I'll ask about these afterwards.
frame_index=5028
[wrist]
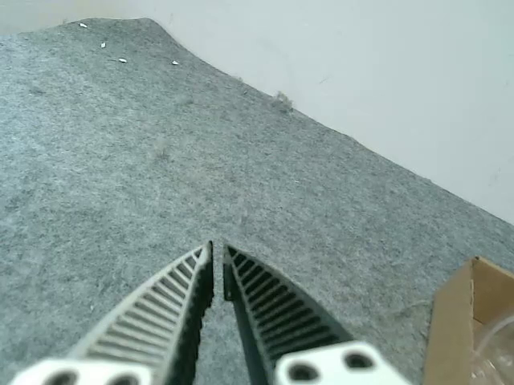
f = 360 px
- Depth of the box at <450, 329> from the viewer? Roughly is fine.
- Roughly 28 cm
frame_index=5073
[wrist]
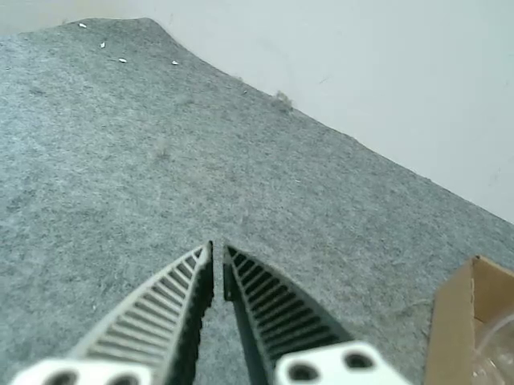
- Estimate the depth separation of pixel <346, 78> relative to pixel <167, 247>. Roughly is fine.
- Roughly 21 cm
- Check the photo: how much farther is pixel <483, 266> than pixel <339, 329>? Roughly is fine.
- Roughly 21 cm
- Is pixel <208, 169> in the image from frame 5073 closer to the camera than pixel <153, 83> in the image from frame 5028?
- Yes
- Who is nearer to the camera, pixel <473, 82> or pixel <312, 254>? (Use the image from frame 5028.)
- Pixel <312, 254>
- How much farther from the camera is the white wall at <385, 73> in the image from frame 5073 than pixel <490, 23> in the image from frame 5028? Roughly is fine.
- 6 cm
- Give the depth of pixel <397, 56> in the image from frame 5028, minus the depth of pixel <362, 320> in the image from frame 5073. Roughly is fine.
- 18 cm
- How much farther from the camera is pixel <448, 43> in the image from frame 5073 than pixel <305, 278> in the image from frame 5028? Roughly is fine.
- 11 cm
